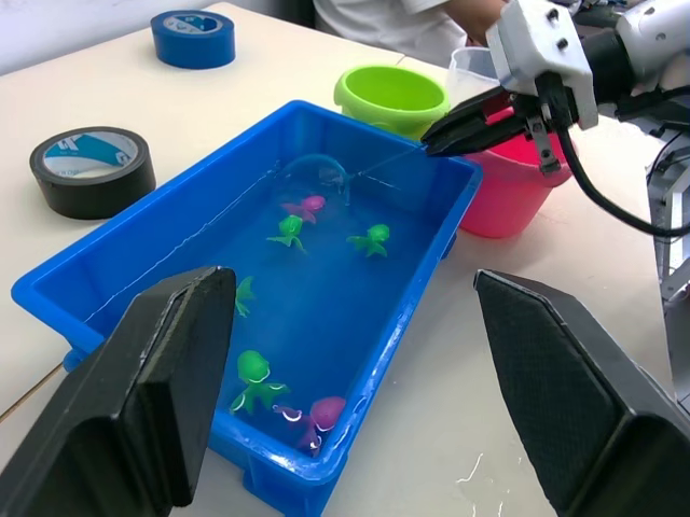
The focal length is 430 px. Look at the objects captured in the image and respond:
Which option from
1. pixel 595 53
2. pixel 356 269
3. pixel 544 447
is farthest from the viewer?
pixel 356 269

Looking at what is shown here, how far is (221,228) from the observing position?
0.34 meters

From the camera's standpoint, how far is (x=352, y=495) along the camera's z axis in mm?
229

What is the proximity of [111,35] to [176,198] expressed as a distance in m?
0.56

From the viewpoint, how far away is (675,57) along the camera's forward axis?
241 mm

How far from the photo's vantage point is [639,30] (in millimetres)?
241

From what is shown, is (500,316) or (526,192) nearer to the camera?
(500,316)

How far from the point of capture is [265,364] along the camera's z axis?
0.26 m

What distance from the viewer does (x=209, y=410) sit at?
0.07 metres

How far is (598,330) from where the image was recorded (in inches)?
2.59

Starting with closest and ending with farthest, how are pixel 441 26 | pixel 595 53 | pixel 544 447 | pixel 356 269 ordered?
pixel 544 447 < pixel 595 53 < pixel 356 269 < pixel 441 26

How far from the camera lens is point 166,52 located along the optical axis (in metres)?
0.61

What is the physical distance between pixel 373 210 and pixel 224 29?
16.76 inches

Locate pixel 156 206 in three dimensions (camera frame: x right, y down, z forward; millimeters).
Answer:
(-120, -36, 270)

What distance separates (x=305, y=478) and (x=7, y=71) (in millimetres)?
680

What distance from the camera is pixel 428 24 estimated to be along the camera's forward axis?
87.7cm

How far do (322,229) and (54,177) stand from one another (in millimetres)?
226

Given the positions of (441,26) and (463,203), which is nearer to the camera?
(463,203)

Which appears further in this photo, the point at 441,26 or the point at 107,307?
the point at 441,26

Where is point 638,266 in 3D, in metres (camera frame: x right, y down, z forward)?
(0.303, 0.004, 0.427)

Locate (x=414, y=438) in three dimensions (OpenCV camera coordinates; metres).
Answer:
(0.044, 0.109, 0.259)

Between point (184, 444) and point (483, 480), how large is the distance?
0.24m

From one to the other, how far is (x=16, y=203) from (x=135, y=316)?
0.39 m
